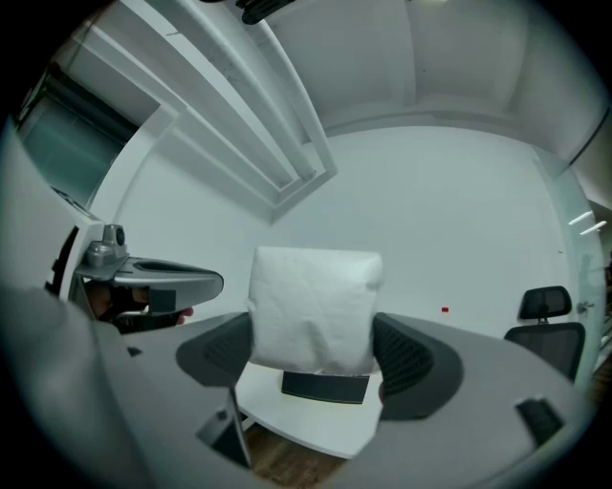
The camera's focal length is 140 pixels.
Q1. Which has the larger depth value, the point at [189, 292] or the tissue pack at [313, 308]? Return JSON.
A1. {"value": "point at [189, 292]"}

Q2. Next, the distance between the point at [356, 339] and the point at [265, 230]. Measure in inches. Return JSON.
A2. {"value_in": 46.4}

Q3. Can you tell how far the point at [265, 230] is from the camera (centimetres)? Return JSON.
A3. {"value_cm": 117.1}

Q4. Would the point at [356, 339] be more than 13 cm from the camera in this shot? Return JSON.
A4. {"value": false}

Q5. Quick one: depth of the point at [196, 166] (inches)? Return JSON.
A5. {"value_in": 26.4}

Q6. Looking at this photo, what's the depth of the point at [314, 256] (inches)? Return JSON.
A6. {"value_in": 3.5}

